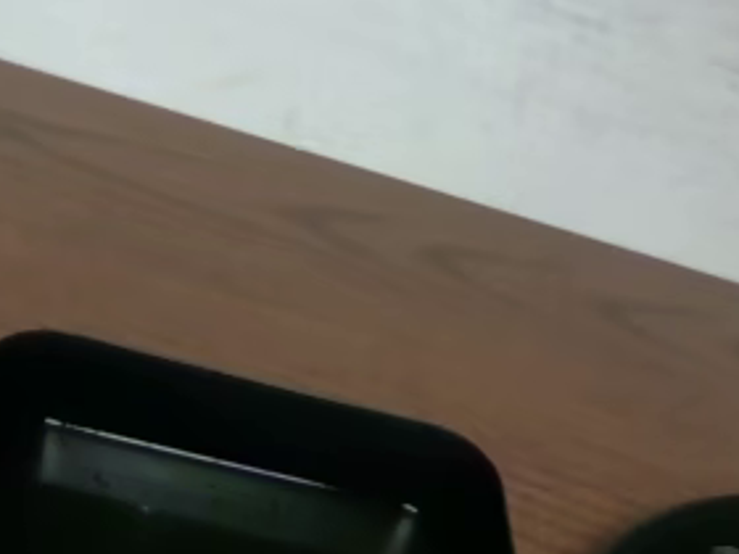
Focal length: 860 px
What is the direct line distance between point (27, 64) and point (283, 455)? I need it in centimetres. 40.8 cm
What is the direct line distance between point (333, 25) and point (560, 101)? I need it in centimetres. 16.0 cm
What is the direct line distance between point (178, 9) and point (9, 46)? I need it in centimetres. 12.8 cm
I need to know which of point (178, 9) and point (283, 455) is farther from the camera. point (178, 9)
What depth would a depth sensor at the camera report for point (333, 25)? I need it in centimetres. 57.0 cm
